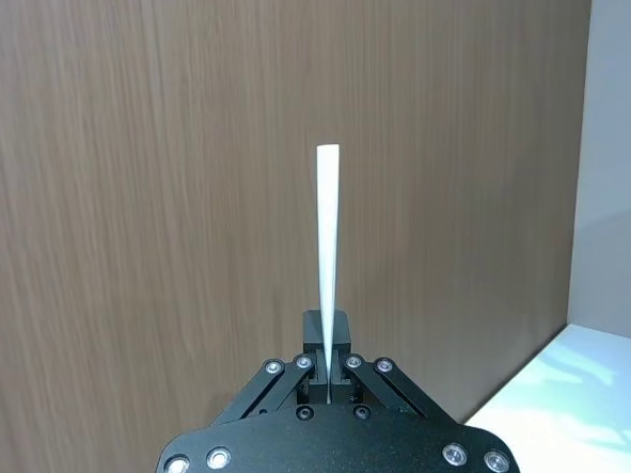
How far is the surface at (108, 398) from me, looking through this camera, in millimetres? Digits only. 231
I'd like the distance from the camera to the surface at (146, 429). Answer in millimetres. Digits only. 249
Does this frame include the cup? no
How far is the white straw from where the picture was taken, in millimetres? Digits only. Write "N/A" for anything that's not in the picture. 158
